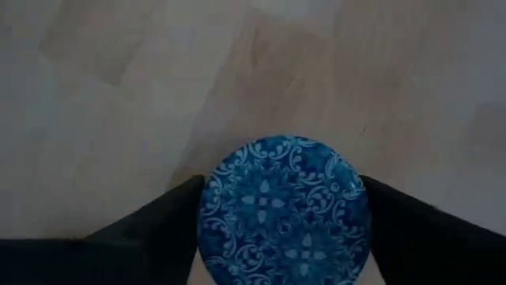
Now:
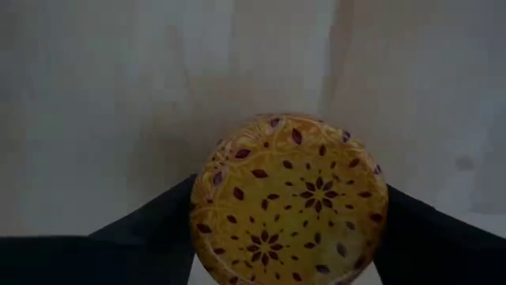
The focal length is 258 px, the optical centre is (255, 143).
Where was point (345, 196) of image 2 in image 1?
moved
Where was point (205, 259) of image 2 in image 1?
moved
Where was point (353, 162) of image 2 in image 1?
moved
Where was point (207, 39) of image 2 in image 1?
[65, 146]
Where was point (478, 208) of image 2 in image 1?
out of view
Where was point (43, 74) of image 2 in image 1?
out of view
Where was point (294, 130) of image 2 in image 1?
moved
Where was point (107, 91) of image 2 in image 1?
out of view
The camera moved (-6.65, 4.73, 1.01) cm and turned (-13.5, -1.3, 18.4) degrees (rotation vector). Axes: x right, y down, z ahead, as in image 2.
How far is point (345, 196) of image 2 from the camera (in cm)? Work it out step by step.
Match in image 1: it moved, so can't triangulate
Estimated depth ≈ 7.8 cm
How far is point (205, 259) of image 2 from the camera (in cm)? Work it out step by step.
Match in image 1: it moved, so can't triangulate
Estimated depth ≈ 7.8 cm
